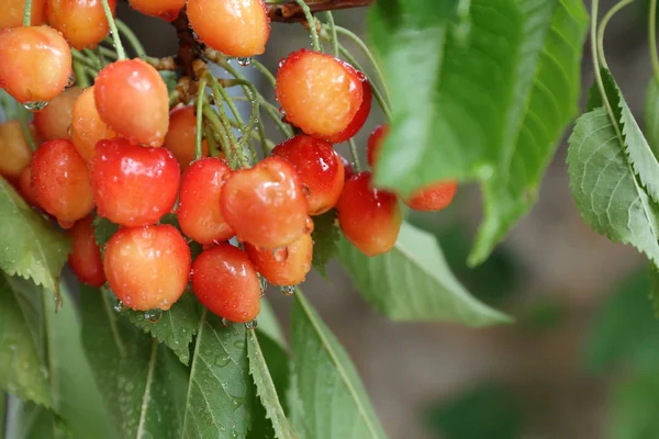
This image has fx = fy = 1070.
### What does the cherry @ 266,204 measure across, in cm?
2.1 centimetres

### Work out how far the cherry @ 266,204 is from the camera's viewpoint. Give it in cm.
26.3 centimetres

